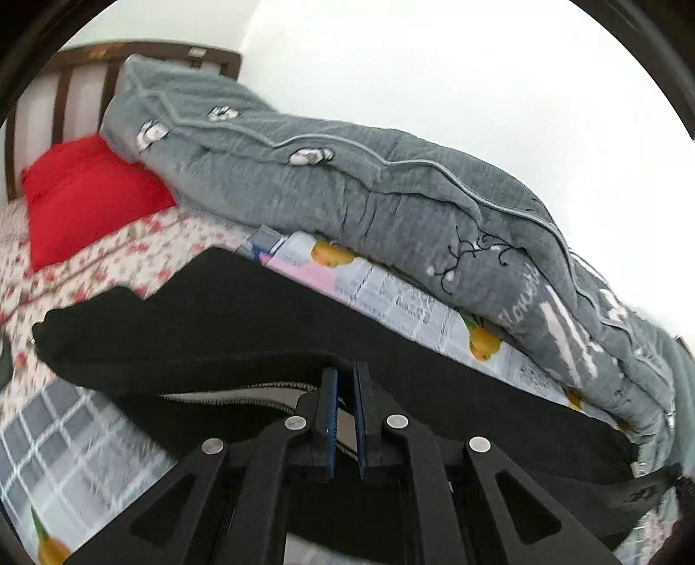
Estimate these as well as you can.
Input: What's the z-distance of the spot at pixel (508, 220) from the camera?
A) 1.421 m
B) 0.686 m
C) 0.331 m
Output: C
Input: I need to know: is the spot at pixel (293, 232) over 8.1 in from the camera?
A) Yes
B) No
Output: A
